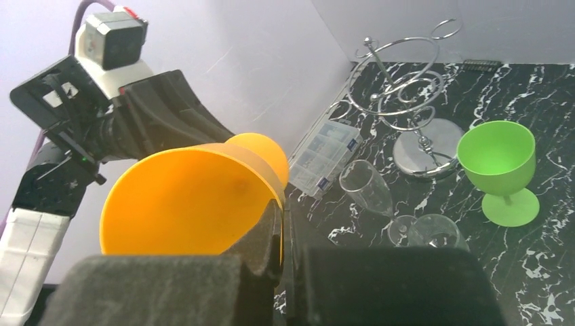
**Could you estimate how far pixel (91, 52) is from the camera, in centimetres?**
Approx. 26.1cm

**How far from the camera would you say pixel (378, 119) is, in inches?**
Approx. 29.7in

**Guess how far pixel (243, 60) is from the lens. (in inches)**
Approx. 30.8in

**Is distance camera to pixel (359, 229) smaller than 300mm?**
No

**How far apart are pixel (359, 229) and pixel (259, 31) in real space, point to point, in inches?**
Approx. 22.4in

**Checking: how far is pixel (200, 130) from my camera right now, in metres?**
Approx. 0.287m

